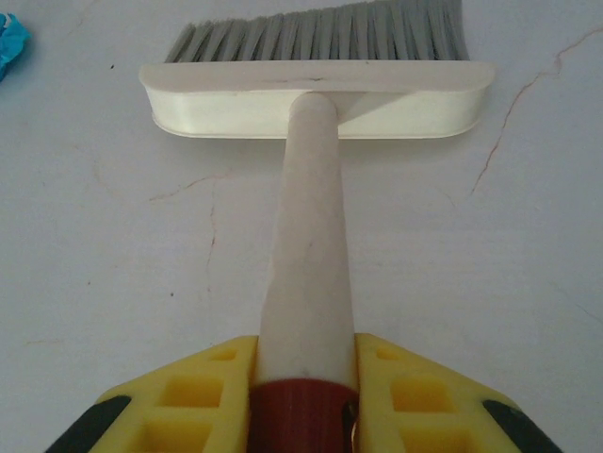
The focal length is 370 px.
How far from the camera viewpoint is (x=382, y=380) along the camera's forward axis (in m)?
0.073

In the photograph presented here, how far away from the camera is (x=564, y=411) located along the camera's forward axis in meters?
0.135

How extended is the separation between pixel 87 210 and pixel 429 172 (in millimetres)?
177

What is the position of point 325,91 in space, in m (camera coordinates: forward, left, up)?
(0.151, -0.011, 0.055)

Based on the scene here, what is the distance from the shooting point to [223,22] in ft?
0.717

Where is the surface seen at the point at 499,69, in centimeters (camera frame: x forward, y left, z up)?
(18.3, -10.0, 7.8)

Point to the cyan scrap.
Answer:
(8, 42)

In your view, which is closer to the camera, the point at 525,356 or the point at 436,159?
the point at 525,356

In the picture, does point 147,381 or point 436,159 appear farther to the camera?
point 436,159

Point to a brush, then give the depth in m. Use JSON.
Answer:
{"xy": [316, 85], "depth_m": 0.152}

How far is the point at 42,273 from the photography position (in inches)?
7.45

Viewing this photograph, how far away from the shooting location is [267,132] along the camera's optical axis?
0.166 m

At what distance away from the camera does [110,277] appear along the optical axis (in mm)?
182

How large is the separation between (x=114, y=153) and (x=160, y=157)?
0.029 m

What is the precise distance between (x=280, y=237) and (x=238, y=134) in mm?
77

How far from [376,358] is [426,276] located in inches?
3.33

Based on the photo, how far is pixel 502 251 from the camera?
6.15 inches

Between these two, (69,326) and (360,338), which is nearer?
(360,338)

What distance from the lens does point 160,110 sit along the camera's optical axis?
0.540 feet
